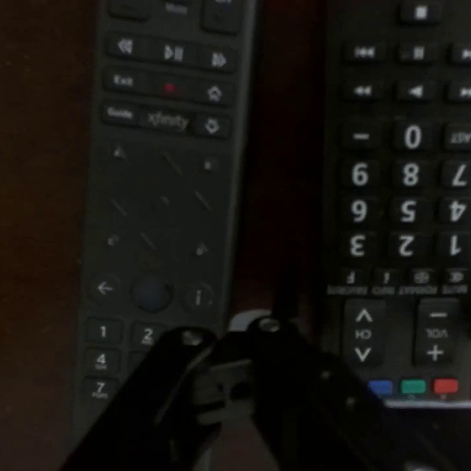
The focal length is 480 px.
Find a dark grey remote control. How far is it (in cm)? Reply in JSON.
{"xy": [159, 170], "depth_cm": 13.8}
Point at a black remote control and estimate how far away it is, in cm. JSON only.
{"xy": [413, 157], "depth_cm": 13.6}
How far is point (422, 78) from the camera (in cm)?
13.2
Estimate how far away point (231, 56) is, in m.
0.133
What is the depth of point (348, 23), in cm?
12.8
